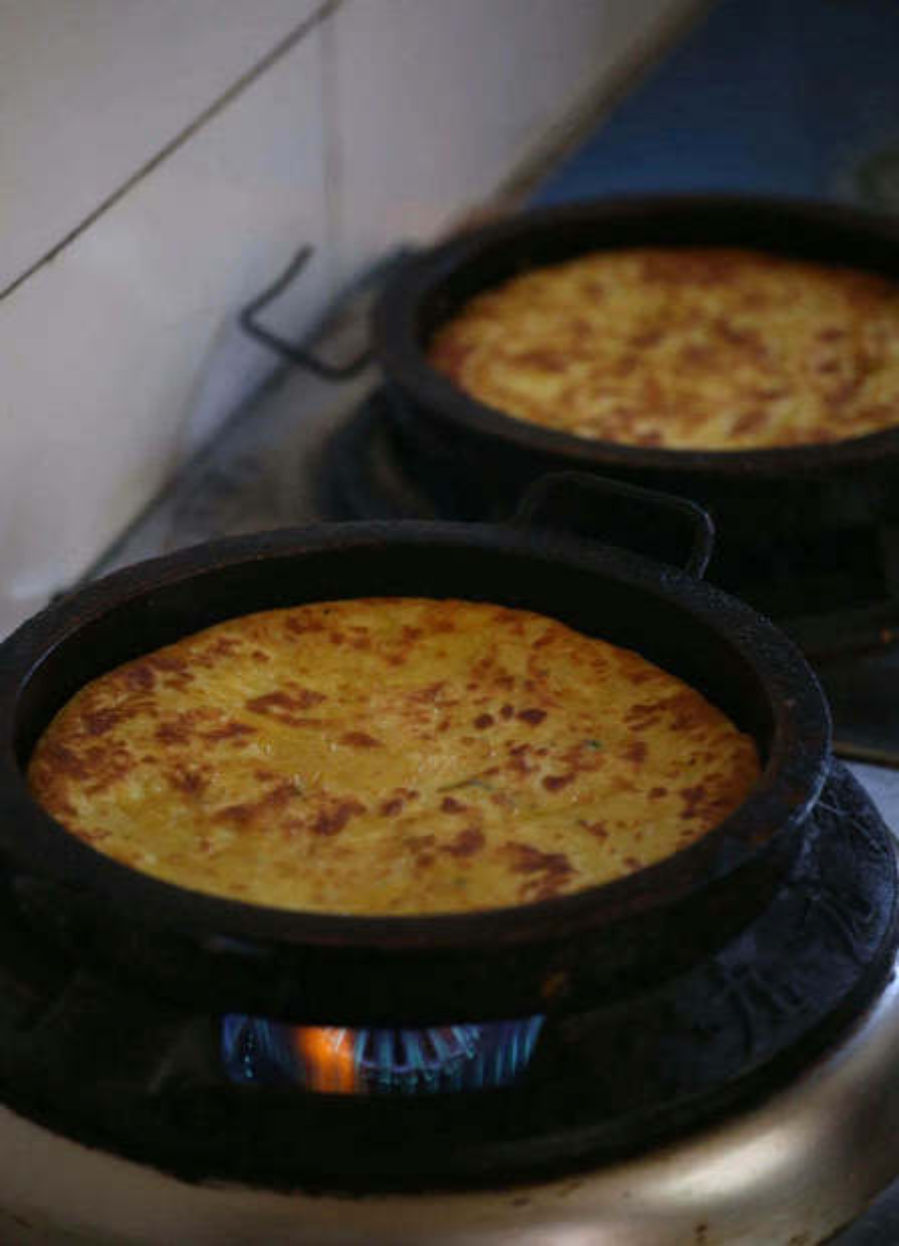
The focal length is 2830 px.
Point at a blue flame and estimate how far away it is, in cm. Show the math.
Location: (387, 1054)
Opposite edges: (222, 1054), (531, 1054)
Apparent span = 531 - 222 = 309 px
Real span ≈ 9.9 cm
Distance from the camera = focal length · real span / apparent span = 2830 · 9.9 / 309 = 90.7 cm
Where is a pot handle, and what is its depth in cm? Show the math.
Location: (620, 517)
Opposite edges: (525, 493), (712, 541)
Apparent span = √((712 - 525)² + (541 - 493)²) = 193 px
Real span ≈ 7.7 cm
Distance from the camera = focal length · real span / apparent span = 2830 · 7.7 / 193 = 112.9 cm
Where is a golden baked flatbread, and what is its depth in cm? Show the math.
Location: (391, 756)
Opposite edges: (29, 768), (753, 756)
Apparent span = √((753 - 29)² + (768 - 756)²) = 724 px
Real span ≈ 25.3 cm
Distance from the camera = focal length · real span / apparent span = 2830 · 25.3 / 724 = 98.9 cm
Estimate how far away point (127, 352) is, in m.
1.231
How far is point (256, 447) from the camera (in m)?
1.327
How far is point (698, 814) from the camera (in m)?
0.949
